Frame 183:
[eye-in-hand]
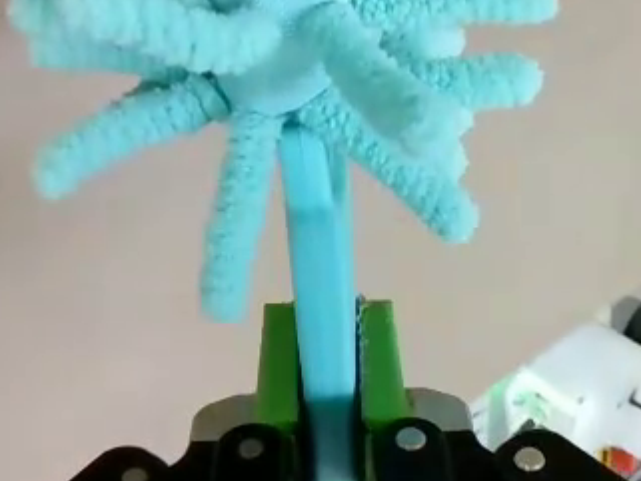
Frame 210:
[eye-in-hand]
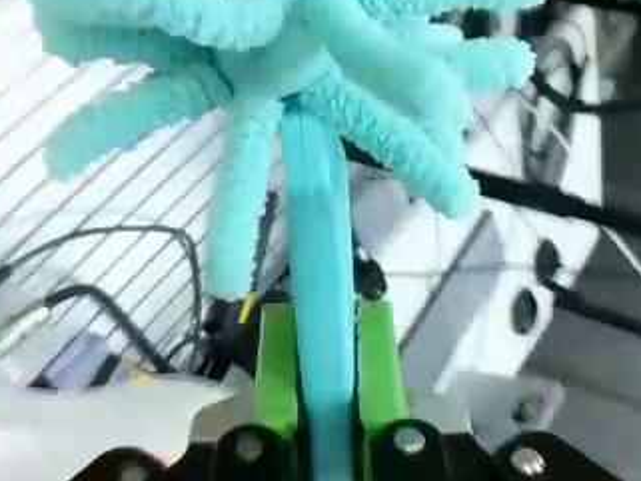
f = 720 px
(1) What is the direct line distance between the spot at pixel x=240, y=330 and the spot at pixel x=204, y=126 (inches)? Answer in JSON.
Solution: {"result_in": 9.3}
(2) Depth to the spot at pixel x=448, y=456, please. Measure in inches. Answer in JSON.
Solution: {"result_in": 4.4}
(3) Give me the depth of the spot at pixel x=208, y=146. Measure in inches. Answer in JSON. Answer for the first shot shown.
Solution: {"result_in": 13.1}
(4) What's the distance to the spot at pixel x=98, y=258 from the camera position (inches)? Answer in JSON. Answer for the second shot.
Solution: {"result_in": 26.5}
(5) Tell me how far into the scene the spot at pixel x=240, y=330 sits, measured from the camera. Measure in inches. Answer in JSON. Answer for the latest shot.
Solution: {"result_in": 32.0}
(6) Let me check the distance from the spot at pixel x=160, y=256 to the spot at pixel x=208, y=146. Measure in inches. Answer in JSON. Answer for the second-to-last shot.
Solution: {"result_in": 2.2}
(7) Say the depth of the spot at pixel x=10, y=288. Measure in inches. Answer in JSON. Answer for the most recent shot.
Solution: {"result_in": 22.2}
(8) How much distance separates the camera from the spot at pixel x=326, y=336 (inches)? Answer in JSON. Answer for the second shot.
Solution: {"result_in": 4.7}
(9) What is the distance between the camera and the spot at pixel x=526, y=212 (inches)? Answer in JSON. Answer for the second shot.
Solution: {"result_in": 45.5}
